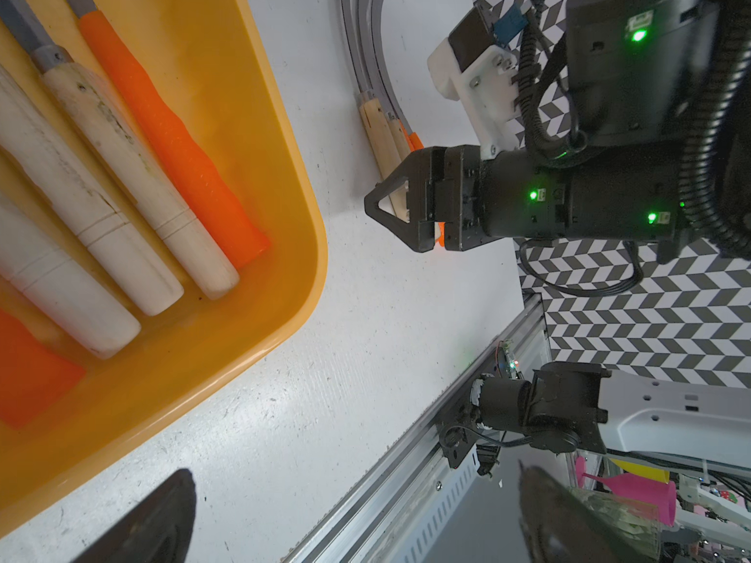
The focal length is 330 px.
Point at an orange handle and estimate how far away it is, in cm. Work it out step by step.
Position in the image: (191, 172)
Opposite edges: (153, 148), (184, 125)
Size in pixels = √((184 − 153)² + (148 − 125)²) = 39 px
Physical size ≈ 2.2 cm
Distance = focal length × physical size ÷ size in pixels = 330 × 2.2 ÷ 39 = 18.6 cm
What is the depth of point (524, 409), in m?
0.38
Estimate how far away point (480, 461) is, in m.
0.45
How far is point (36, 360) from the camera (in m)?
0.14
